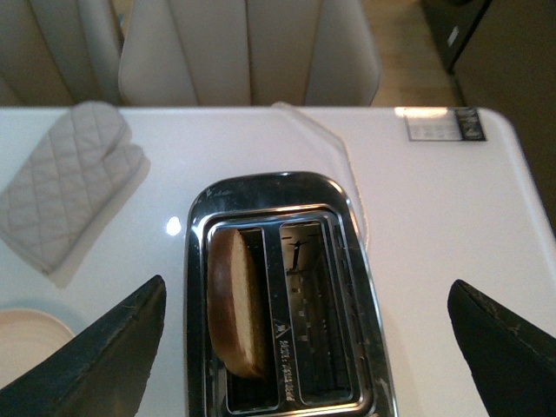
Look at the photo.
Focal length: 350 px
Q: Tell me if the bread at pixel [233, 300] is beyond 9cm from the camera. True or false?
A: True.
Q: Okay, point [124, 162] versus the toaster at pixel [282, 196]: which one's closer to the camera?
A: The toaster at pixel [282, 196].
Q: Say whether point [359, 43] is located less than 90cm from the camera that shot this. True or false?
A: True.
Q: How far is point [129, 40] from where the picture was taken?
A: 60.7cm.
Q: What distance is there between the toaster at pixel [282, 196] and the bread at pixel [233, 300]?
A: 12.8cm.
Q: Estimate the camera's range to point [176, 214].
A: 52.0cm.
